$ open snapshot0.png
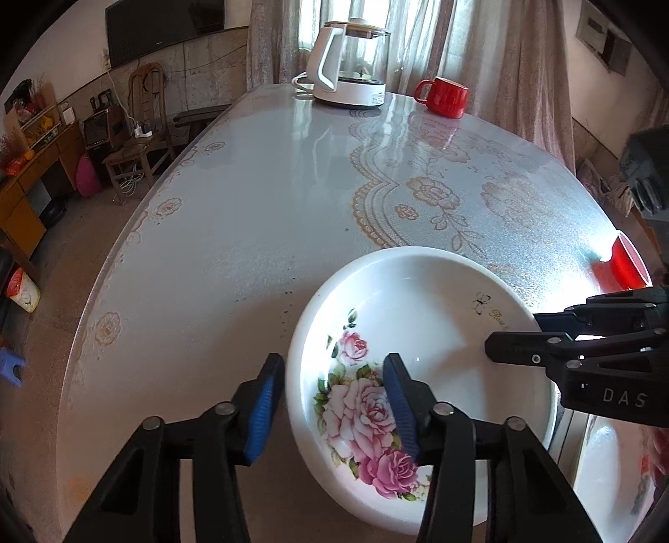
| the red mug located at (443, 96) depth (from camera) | 38.9 cm |
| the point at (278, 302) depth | 14.9 cm |
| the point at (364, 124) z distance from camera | 32.2 cm |
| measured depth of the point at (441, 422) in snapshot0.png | 6.9 cm |
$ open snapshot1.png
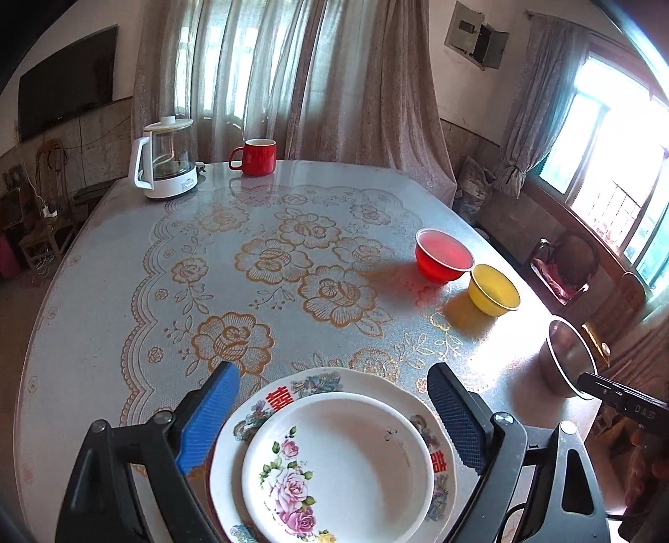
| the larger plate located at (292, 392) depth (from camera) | 20.6 cm |
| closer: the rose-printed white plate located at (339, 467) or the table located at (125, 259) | The rose-printed white plate |
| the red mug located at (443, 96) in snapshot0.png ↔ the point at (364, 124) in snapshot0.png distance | 25.8 cm |
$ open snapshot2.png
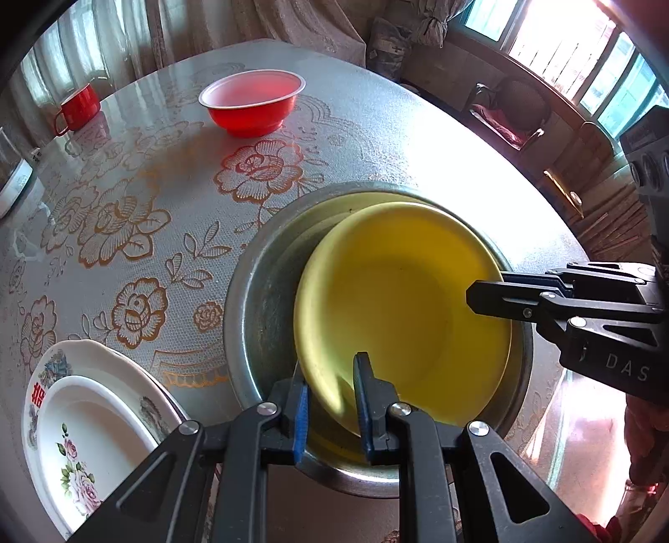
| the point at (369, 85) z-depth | 32.7 cm |
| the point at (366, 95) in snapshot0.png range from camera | 33.5 cm |
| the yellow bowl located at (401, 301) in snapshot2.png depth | 14.5 cm |
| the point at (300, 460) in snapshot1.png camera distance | 18.0 cm |
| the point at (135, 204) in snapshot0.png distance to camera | 134.9 cm |
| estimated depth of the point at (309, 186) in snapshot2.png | 21.4 cm |
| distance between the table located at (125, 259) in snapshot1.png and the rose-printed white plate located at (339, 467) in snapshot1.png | 41.8 cm |
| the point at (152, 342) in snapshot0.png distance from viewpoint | 12.6 cm |
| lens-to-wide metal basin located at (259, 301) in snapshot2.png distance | 12.2 cm |
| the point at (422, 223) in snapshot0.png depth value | 20.2 cm |
